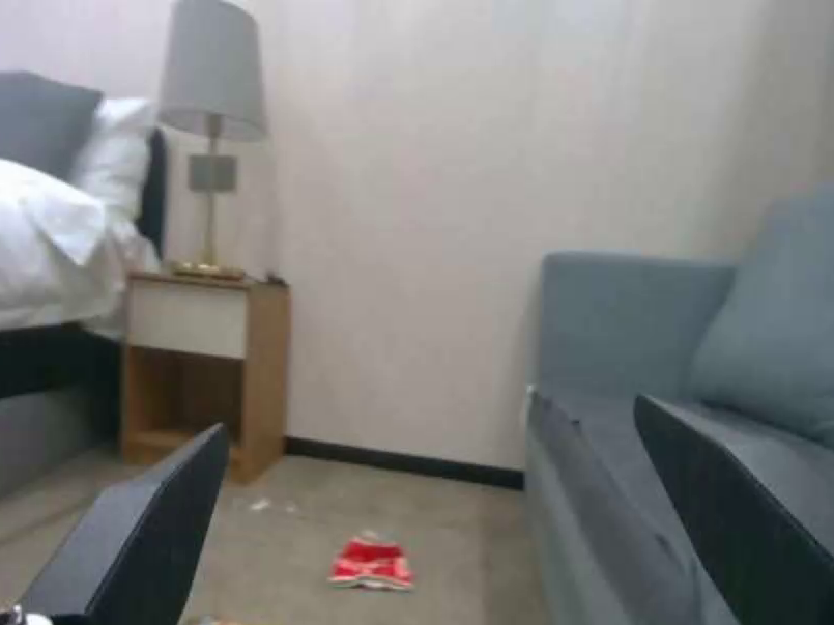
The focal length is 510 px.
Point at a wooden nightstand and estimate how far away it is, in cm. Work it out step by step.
Location: (207, 340)
Edges: (123, 371), (286, 384)
Span in pixels = sqrt((286 - 123)^2 + (384 - 371)^2) = 164 px
Physical span: about 48.5 cm
Depth = focal length * physical span / span in pixels = 510 * 48.5 / 164 = 150.8 cm
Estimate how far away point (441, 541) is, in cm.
125.0
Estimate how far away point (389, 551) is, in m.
1.07
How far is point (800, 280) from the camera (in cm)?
99.6
